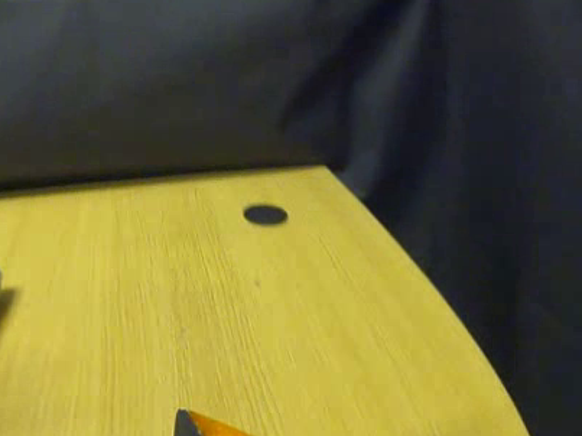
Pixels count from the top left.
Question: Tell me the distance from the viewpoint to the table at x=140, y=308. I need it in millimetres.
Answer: about 410 mm

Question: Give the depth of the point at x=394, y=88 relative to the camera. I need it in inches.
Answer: about 27.3 in

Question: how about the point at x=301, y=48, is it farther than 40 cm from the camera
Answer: yes

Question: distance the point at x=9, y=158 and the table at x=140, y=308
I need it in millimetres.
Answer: about 341 mm

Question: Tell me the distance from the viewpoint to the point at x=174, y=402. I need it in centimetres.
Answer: about 31.8 cm

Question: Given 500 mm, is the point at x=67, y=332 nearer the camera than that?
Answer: yes

